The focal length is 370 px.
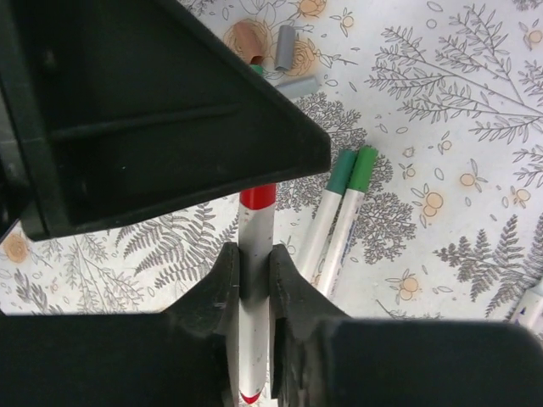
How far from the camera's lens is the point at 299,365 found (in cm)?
5.1

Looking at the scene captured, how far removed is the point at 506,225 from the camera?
0.24m

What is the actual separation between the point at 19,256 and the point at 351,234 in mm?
307

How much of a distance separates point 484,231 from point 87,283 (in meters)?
0.32

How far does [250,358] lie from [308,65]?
20.8 centimetres

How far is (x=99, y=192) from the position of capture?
0.304 ft

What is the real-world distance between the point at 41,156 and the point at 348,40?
0.782 ft

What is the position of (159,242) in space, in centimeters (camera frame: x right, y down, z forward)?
(-9.3, 3.3, 30.0)

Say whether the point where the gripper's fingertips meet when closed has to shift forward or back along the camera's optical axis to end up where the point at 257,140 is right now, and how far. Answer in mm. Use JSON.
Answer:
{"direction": "back", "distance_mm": 41}

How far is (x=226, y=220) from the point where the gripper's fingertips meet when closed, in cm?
14.0

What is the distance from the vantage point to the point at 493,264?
24.2cm

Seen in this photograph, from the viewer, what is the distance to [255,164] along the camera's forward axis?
11.0 cm

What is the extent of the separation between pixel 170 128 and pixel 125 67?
18 millimetres

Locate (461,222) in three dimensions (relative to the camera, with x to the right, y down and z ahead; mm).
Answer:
(126, 13, 246)

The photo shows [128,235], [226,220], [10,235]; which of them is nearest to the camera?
[226,220]

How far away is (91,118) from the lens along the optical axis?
8.7 cm

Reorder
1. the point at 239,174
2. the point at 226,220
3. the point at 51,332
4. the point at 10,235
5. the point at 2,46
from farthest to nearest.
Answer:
the point at 10,235 → the point at 226,220 → the point at 239,174 → the point at 2,46 → the point at 51,332

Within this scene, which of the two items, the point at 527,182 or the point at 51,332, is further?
the point at 527,182

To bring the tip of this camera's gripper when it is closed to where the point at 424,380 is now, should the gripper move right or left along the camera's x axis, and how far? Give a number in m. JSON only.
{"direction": "right", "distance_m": 0.019}

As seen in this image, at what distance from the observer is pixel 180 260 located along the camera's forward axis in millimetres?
296

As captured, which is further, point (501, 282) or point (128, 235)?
point (128, 235)

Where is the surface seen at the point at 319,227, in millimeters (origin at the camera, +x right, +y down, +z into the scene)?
(34, 17, 264)

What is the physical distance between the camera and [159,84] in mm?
92

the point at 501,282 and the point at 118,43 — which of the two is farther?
the point at 501,282

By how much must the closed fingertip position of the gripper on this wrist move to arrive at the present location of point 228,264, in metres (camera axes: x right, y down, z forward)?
(-0.008, -0.001, -0.033)

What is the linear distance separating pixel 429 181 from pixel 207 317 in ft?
0.71

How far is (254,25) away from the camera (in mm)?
278
